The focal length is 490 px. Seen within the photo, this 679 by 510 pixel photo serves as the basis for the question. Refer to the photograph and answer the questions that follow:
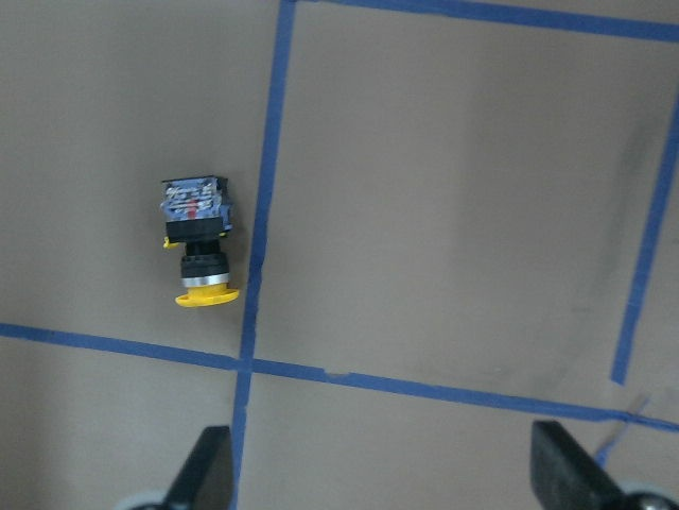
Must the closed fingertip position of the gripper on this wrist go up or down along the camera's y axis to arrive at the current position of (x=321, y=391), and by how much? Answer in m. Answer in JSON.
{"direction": "down", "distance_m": 0.033}

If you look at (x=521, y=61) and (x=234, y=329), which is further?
(x=234, y=329)

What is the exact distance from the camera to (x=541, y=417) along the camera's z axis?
1.064 feet

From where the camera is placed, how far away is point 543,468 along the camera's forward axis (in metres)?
0.136

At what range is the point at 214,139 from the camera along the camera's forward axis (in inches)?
12.31

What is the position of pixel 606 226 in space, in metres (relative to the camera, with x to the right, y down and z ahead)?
(0.163, -0.018, 0.303)

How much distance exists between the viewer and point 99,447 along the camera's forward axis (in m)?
0.352

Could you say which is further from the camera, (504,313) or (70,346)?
(70,346)

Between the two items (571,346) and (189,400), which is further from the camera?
(189,400)

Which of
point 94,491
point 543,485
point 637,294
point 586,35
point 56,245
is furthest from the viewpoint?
point 94,491

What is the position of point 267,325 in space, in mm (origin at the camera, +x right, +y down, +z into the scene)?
(-49, 46, 329)

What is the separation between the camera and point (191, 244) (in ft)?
0.976

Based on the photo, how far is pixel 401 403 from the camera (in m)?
0.330

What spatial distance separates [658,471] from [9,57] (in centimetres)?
50.2

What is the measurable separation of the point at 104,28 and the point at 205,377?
234 millimetres

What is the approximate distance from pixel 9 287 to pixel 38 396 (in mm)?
81

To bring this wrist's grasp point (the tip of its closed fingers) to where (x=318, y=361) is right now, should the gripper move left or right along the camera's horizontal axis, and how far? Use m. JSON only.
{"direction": "left", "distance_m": 0.027}

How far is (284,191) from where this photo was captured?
31.4 centimetres

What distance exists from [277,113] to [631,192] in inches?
8.75

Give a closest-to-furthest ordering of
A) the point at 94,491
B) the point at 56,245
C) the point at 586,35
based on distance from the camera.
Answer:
the point at 586,35 → the point at 56,245 → the point at 94,491

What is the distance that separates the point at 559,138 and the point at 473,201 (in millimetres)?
62

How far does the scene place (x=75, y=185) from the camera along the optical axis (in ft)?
1.063

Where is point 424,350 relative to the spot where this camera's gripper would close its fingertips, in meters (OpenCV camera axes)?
(0.043, 0.003, 0.163)

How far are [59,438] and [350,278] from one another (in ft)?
0.793

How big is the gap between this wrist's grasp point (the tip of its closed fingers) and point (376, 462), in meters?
0.197

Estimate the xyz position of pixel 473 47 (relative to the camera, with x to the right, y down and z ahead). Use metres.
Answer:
(0.079, -0.124, 0.292)

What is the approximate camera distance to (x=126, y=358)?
1.116 ft
